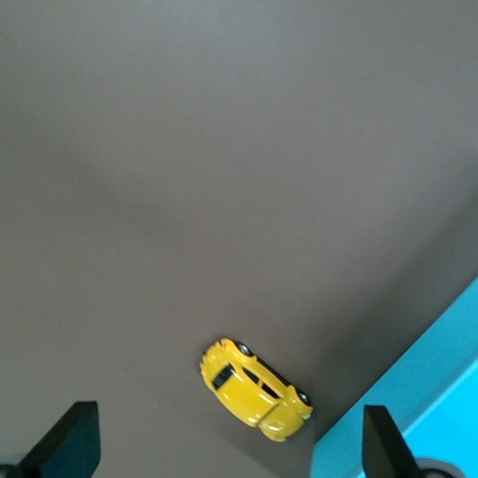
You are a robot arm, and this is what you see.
What's the distance from the claw tips to the yellow beetle car? No need to be exact. Around 9 inches
